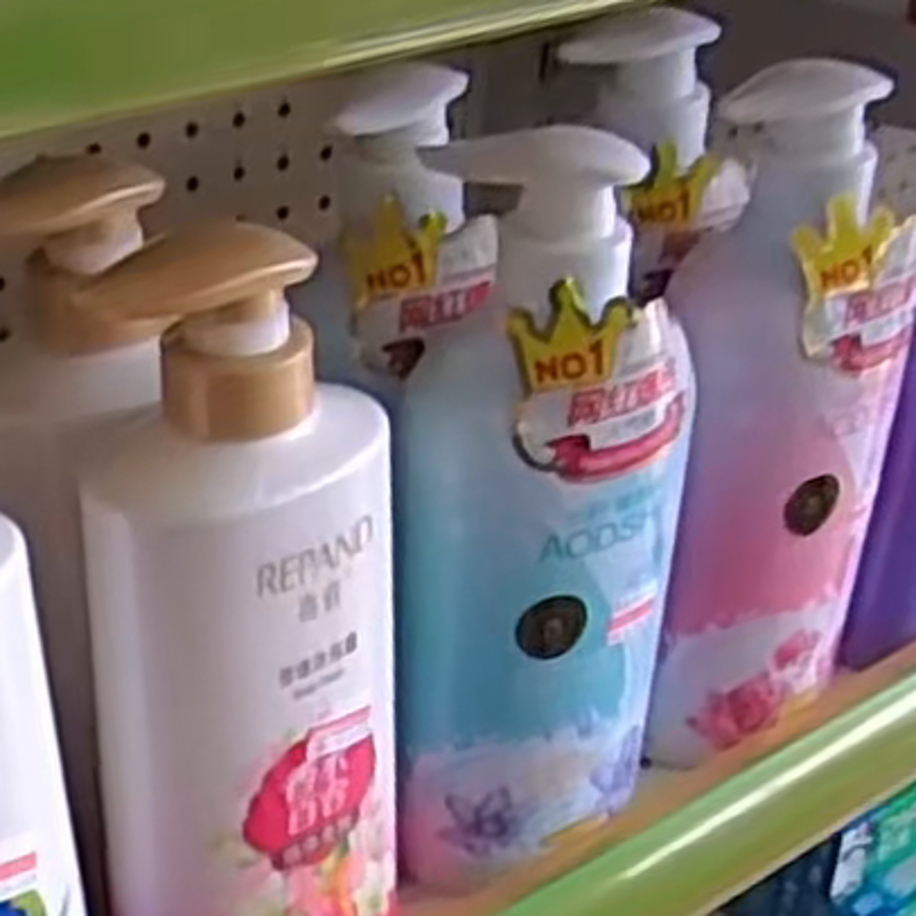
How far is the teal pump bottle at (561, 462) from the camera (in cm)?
45.8
